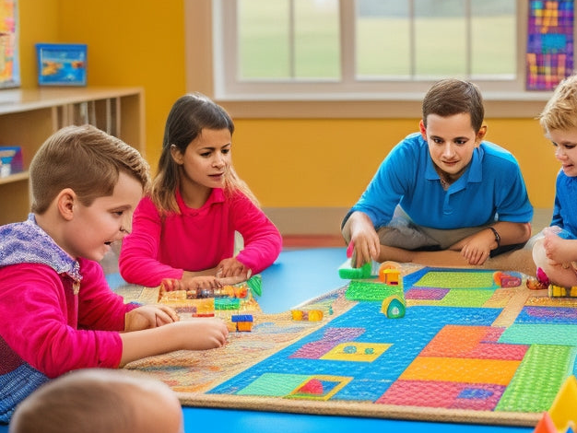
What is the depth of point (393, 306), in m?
2.252
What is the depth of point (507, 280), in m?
2.619
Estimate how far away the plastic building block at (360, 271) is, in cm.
271.9
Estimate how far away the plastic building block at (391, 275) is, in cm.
251.4
